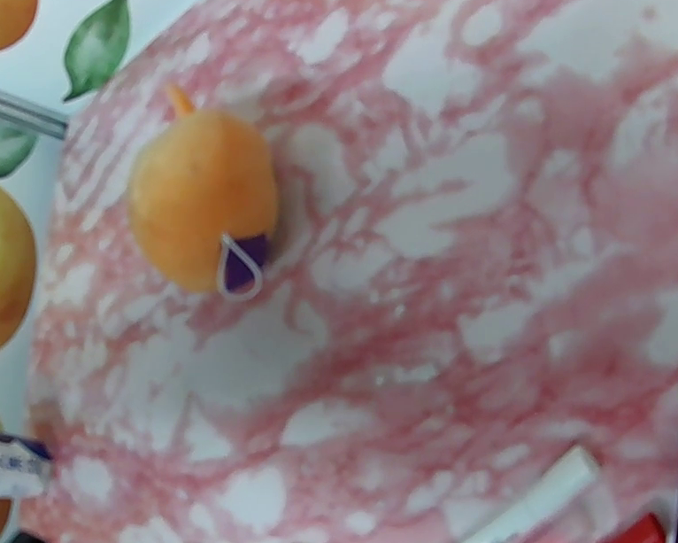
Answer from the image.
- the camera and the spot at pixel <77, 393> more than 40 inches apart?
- no
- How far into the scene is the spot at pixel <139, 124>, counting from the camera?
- 23.2 inches
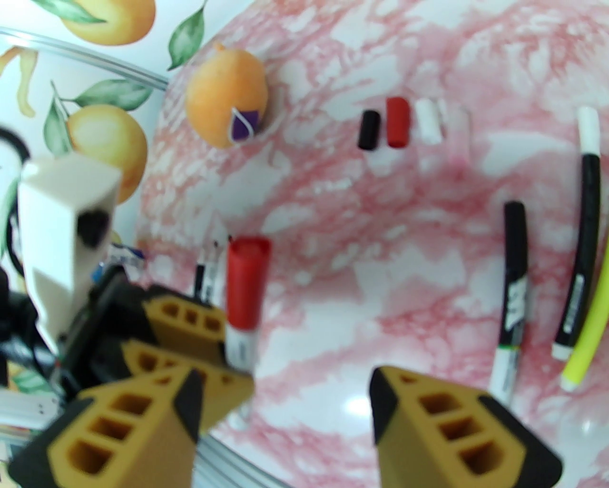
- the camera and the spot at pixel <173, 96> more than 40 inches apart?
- no
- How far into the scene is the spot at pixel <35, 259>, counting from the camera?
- 3.9 inches
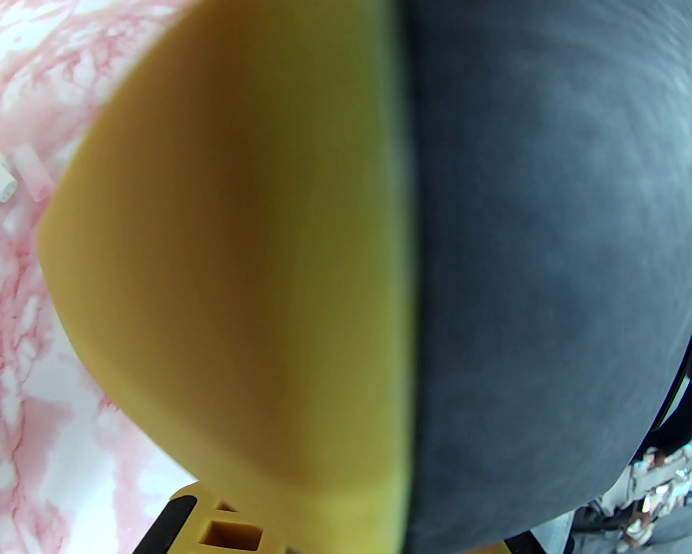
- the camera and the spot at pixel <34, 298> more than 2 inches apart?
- yes
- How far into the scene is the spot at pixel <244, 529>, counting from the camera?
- 2.4 inches
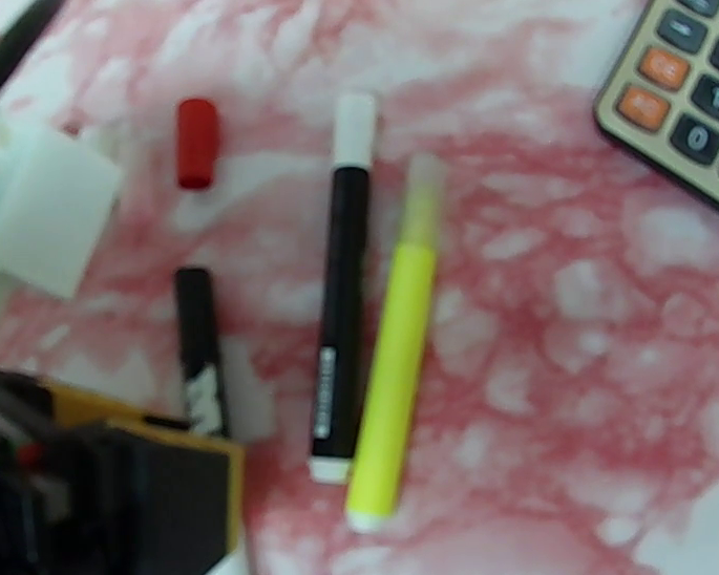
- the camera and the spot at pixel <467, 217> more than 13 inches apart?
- no
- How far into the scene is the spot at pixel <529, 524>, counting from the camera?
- 8.7 inches
